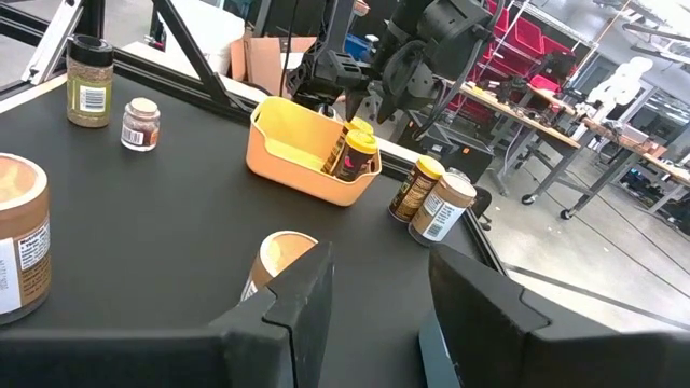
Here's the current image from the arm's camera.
Give the depth of point (276, 52) relative to the camera.
(A) 83.4 inches (B) 46.2 inches
(A)
Distance between point (321, 132) and point (486, 165) please
(A) 22.5 inches (B) 44.8 inches (C) 89.3 inches (D) 11.3 inches
(C)
What's the distance from my viewpoint to point (486, 165)?
(A) 53.0 inches (B) 198.5 inches (C) 27.4 inches (D) 102.5 inches
(D)
